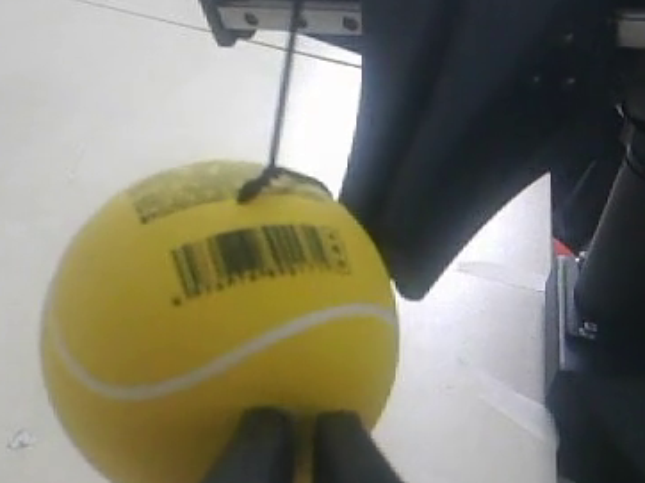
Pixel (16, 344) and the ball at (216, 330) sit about 31.9 cm from each other.
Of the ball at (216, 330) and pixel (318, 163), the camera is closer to the ball at (216, 330).
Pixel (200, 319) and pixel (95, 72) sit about 61.1 cm from each other.
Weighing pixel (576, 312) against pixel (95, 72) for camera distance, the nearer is pixel (576, 312).
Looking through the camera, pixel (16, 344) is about 40.9 cm away.
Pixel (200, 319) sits 12.0 cm from the camera.
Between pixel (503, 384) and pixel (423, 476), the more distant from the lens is pixel (503, 384).
